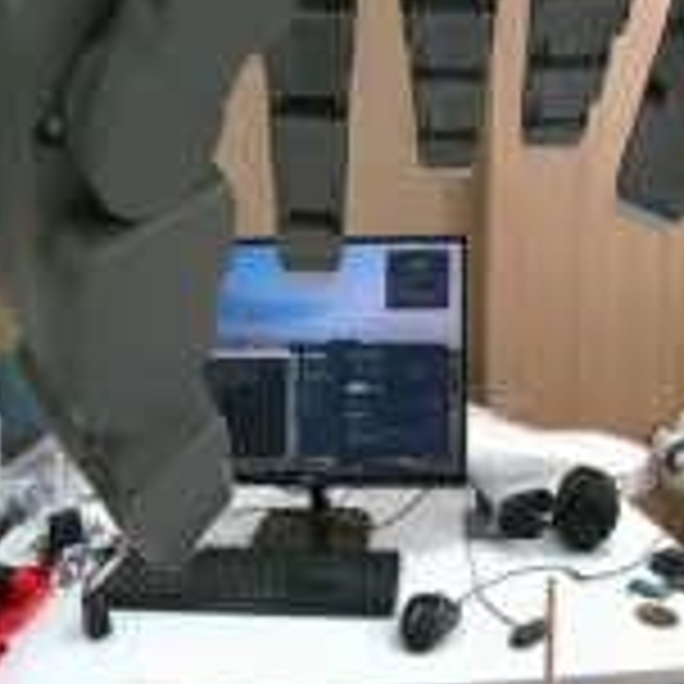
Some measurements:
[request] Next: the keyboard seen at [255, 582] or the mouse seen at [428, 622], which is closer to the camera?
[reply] Checking the keyboard seen at [255, 582] against the mouse seen at [428, 622], the one with less depth is the mouse.
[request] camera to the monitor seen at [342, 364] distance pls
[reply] The camera's distance to the monitor seen at [342, 364] comes out to 1.08 meters.
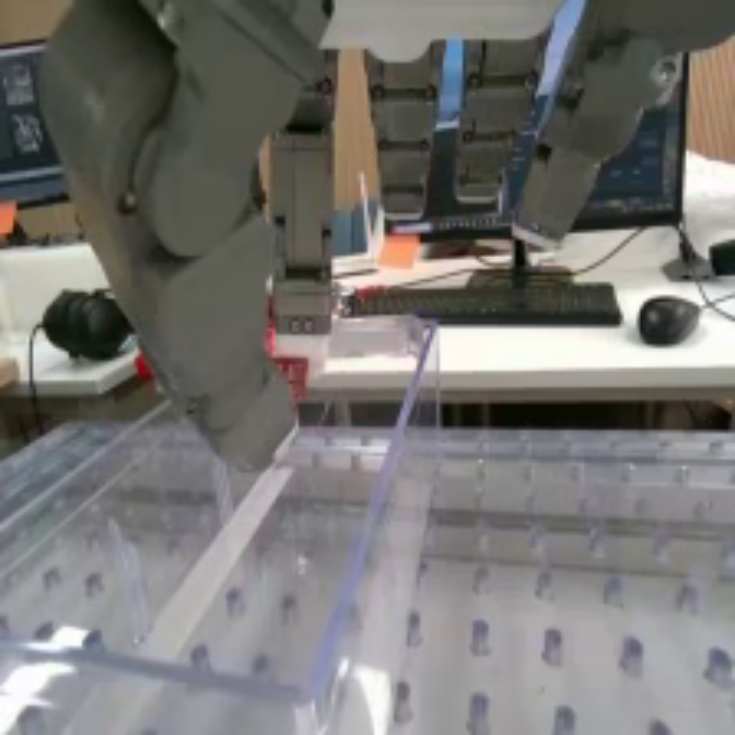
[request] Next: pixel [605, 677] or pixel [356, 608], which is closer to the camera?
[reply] Checking pixel [605, 677] against pixel [356, 608], the one with less depth is pixel [356, 608].
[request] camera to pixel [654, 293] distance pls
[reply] The camera's distance to pixel [654, 293] comes out to 0.77 meters.
